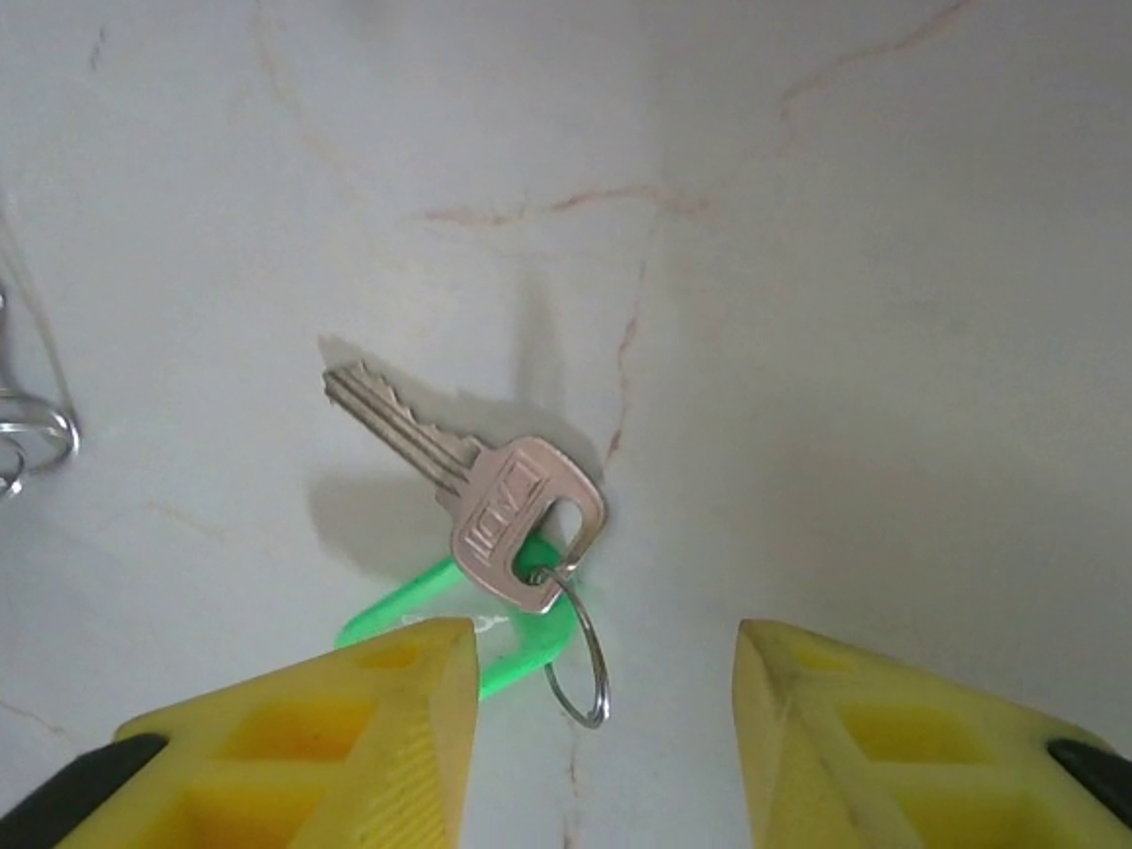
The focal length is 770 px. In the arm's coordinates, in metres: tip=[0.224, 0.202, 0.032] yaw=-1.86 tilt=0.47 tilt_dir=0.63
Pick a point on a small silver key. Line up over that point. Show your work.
Small silver key: at (496, 492)
Going straight down, the gripper lands at: (657, 586)
Error right in the picture ≈ -0.024 m
Error up in the picture ≈ 0.012 m
Picture right, in the arm's axes = (cos(yaw), sin(yaw)) = (cos(-1.86), sin(-1.86)) = (-0.285, -0.958)
Picture up, in the arm's axes = (-sin(yaw), cos(yaw)) = (0.958, -0.285)
Move = error right × picture right + error up × picture up = -0.024 × (-0.285, -0.958) + 0.012 × (0.958, -0.285) = (0.018, 0.020) m
Target = tip + move = (0.224, 0.202) + (0.018, 0.020) = (0.242, 0.222) m
Length of the move = √(0.018² + 0.020²) = 0.027 m
Lined up before moving (within 0.02 m)? 0.027 ≥ 0.02, so no
